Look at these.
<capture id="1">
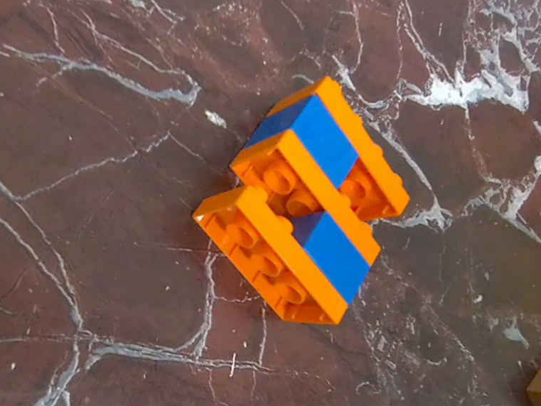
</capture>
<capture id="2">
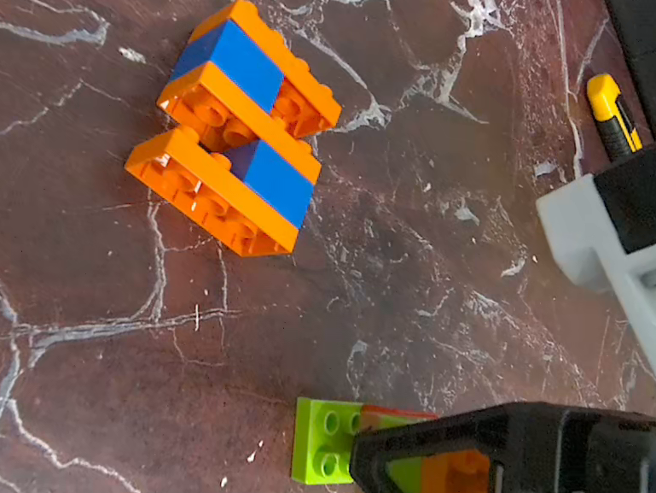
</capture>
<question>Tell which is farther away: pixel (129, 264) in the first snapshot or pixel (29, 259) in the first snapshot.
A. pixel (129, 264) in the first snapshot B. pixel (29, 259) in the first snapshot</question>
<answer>A.</answer>
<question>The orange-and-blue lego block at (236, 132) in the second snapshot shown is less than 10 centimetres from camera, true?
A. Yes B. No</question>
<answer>B.</answer>
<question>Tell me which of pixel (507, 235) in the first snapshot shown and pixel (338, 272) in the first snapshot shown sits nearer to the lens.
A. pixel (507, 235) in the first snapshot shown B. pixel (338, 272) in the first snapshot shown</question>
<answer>B.</answer>
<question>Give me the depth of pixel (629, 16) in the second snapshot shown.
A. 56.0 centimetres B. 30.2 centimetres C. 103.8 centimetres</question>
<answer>A.</answer>
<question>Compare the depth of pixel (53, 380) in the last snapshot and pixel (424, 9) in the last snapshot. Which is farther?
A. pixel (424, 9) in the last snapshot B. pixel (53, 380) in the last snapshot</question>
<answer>A.</answer>
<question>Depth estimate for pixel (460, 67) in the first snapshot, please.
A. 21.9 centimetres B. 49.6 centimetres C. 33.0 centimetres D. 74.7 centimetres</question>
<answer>C.</answer>
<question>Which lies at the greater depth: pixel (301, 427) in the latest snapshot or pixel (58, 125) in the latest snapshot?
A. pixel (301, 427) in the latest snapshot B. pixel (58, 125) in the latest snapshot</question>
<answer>A.</answer>
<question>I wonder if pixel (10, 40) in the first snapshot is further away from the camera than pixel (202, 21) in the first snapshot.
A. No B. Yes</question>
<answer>A.</answer>
